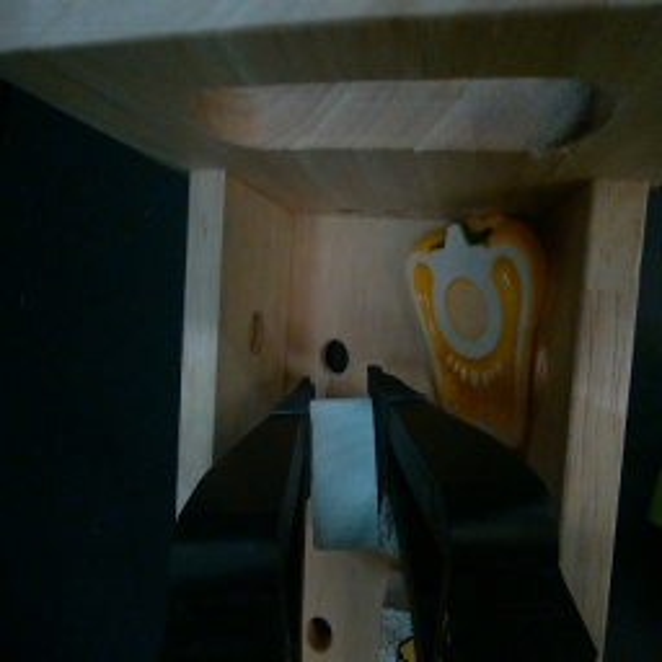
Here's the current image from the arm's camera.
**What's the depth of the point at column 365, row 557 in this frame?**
6.7 in

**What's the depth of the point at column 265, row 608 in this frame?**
2.7 in

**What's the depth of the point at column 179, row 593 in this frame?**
2.7 in

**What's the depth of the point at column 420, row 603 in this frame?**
3.9 in

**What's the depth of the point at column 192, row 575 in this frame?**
2.7 in

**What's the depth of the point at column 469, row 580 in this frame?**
2.8 in

